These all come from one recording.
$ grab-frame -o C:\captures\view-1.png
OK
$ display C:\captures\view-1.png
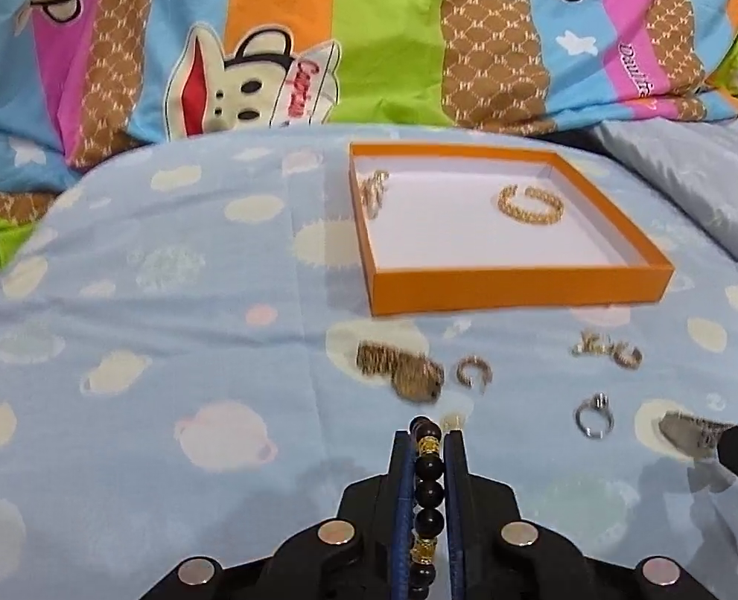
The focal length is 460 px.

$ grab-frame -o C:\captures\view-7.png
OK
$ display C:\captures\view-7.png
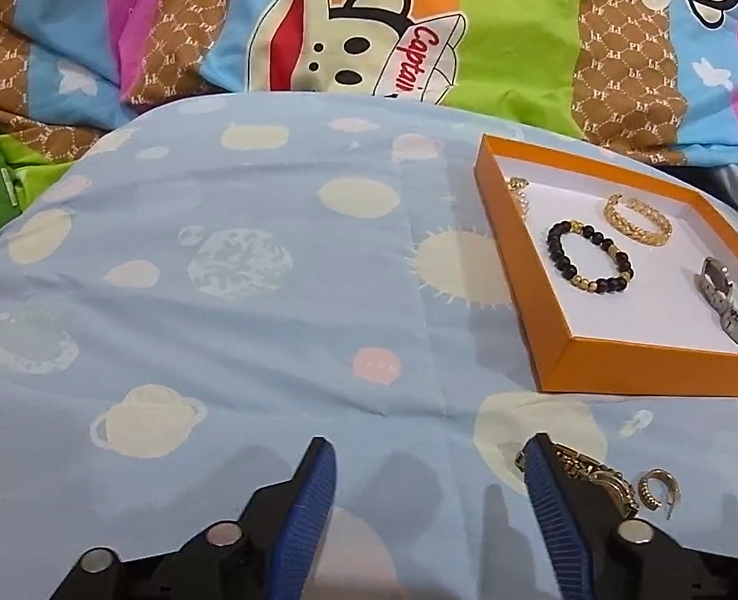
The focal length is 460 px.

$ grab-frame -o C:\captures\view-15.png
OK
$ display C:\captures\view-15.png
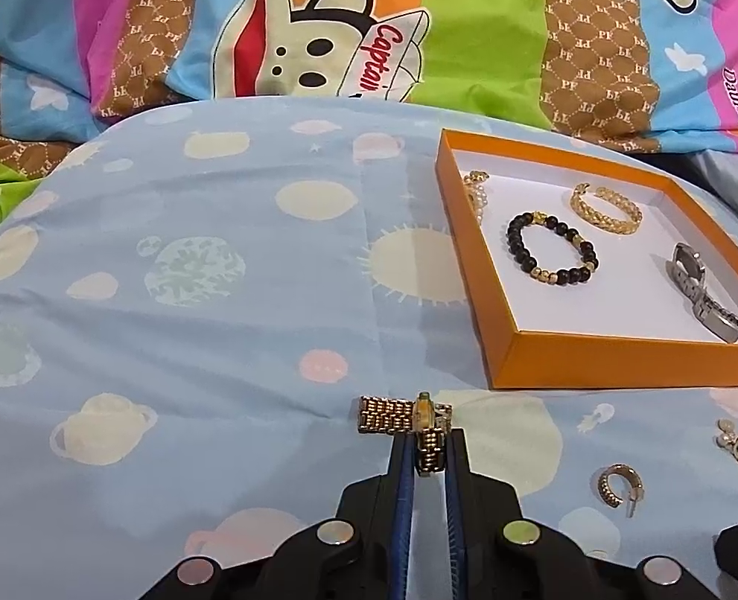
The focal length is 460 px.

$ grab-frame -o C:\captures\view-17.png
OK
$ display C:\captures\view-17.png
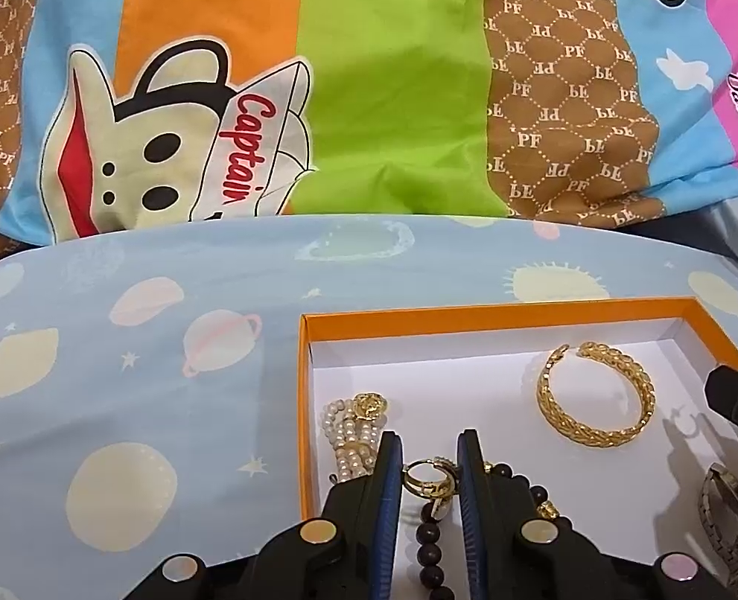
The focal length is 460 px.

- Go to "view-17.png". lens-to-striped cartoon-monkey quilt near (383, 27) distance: 0.29 m
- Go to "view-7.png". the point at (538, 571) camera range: 0.12 m
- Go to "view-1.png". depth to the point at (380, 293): 0.25 m
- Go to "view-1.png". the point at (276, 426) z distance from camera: 0.20 m
